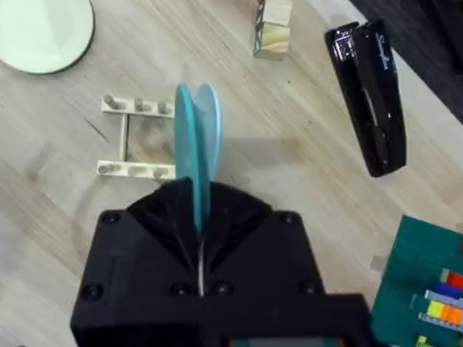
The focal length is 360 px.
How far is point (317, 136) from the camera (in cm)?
42.6
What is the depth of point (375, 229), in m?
0.441
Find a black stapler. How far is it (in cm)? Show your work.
Location: (359, 43)
Opposite edges: (347, 105), (397, 89)
Size in the image = sqrt((397 - 347)^2 + (105 - 89)^2) = 52 px
Real size: about 5.7 cm
Distance from the camera = focal length * real size / size in the image = 360 * 5.7 / 52 = 39.5 cm
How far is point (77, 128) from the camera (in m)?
0.390
